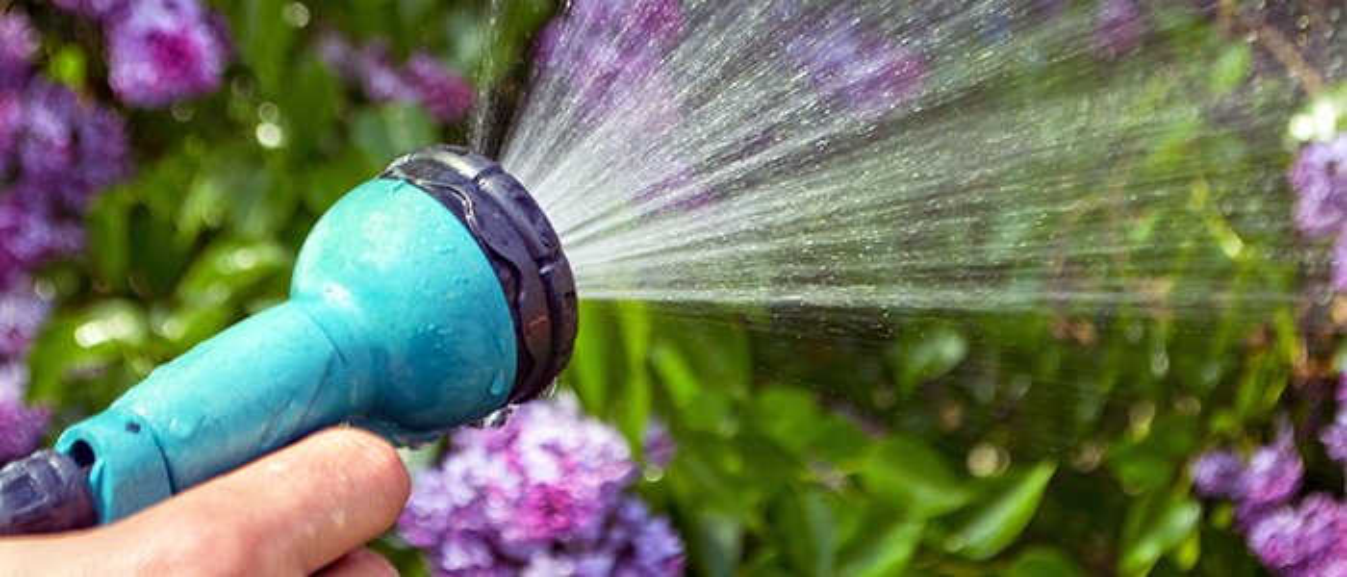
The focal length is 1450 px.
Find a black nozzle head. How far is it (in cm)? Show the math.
Position in the image: (507, 254)
Edge pixels: (445, 145), (566, 362)
Size in pixels = sqrt((566 - 445)^2 + (362 - 145)^2) = 248 px
True size: about 6.2 cm
Distance = focal length * true size / size in pixels = 1450 * 6.2 / 248 = 36.2 cm
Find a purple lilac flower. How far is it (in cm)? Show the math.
Position in the image: (395, 77)
Edge pixels: (314, 45), (472, 104)
Size in pixels = sqrt((472 - 314)^2 + (104 - 45)^2) = 169 px
True size: about 6.6 cm
Distance = focal length * true size / size in pixels = 1450 * 6.6 / 169 = 56.6 cm
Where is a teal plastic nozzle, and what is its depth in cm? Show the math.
Position in the image: (356, 335)
Edge pixels: (91, 477), (553, 231)
Size in pixels = sqrt((553 - 91)^2 + (477 - 231)^2) = 523 px
True size: about 12.6 cm
Distance = focal length * true size / size in pixels = 1450 * 12.6 / 523 = 34.9 cm
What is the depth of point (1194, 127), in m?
0.594
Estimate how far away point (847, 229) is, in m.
0.554
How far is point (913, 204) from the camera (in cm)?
58.0
